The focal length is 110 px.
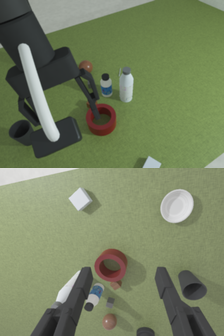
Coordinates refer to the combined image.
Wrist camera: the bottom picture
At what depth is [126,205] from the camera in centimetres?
34.1

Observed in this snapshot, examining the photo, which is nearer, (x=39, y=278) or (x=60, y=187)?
(x=60, y=187)

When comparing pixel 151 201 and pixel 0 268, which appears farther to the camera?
pixel 0 268

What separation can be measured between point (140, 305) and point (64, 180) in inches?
21.00

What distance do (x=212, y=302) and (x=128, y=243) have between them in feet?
1.34

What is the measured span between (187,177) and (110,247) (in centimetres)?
29.8

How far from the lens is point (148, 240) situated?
0.36 m

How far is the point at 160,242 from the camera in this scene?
0.36m

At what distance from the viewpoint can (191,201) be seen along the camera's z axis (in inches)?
10.83

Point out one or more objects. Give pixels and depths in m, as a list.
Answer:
- bowl (176, 205): 0.300 m
- block (80, 199): 0.347 m
- cup (193, 288): 0.347 m
- bottle (64, 291): 0.379 m

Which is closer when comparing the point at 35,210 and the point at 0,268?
the point at 35,210

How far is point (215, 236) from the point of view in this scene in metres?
0.30

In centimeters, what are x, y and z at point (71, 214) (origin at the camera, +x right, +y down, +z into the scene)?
(-13.0, -12.5, 39.7)

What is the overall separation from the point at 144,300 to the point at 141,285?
0.263ft

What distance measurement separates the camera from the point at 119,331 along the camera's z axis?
59.2 centimetres

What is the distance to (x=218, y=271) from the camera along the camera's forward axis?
343mm

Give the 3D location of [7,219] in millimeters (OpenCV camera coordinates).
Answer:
(-371, -119, 469)

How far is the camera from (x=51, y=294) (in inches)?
23.20
